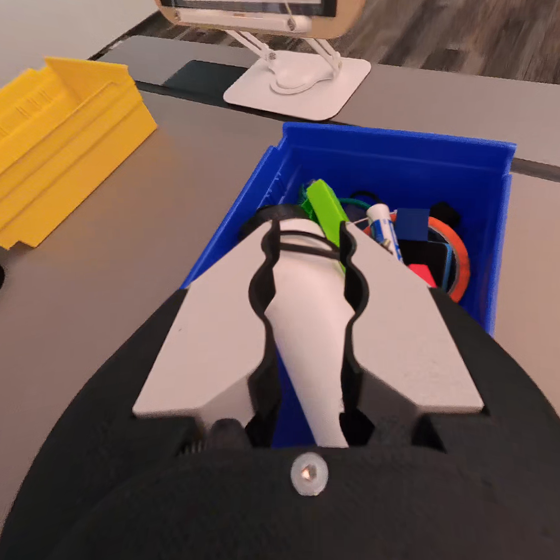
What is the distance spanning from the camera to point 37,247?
1.597ft

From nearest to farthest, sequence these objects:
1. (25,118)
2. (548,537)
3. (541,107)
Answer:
(548,537), (541,107), (25,118)

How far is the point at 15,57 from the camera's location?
91.10 inches

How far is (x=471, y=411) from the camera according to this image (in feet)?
0.202

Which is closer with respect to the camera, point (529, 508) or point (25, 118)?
point (529, 508)

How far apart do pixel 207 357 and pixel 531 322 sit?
300mm

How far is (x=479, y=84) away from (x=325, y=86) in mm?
229

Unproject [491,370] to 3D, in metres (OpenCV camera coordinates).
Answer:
(0.046, 0.020, 0.068)

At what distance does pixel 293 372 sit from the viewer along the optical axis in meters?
0.229

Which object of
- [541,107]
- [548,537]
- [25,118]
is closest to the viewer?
[548,537]

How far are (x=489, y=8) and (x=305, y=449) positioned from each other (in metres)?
2.634

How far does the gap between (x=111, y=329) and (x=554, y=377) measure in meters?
0.425

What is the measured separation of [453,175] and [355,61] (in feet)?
1.194

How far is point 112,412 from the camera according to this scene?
0.228 feet

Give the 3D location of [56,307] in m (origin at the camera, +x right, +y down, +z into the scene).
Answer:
(-0.262, 0.029, 0.423)

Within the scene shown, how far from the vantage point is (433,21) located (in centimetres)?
175.1

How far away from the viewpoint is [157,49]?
0.727 metres

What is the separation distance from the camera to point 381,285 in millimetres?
92

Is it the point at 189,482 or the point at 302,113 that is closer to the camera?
the point at 189,482

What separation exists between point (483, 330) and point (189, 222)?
0.402 m

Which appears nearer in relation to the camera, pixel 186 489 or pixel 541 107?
pixel 186 489

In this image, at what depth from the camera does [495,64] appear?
1.429 m

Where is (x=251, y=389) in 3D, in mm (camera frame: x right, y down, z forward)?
(-5, 23, 74)
